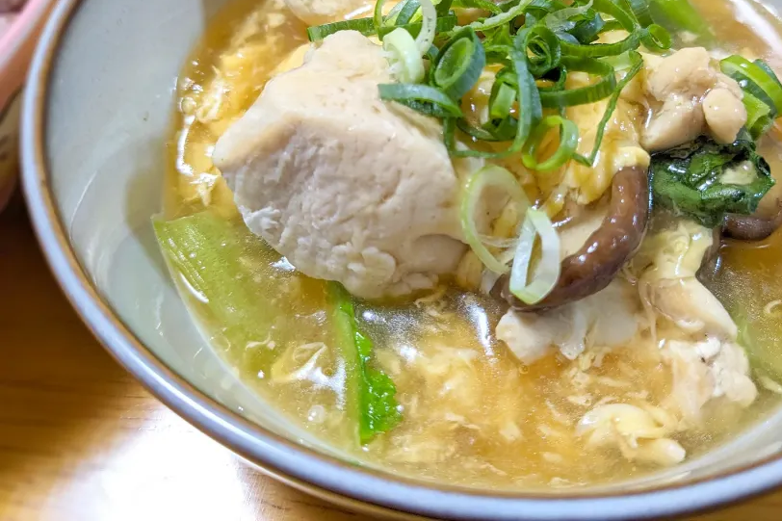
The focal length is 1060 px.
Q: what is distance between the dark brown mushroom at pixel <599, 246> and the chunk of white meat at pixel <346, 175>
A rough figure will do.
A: 4 cm.
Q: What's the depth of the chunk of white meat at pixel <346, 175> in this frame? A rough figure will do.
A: 16 cm.
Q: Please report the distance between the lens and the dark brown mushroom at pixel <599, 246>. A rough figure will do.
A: 16 cm.
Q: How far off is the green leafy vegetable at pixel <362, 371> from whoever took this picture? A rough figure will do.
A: 17 cm.
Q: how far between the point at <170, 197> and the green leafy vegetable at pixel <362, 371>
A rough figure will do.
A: 5 cm.
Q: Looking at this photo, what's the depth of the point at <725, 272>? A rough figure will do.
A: 18 cm.
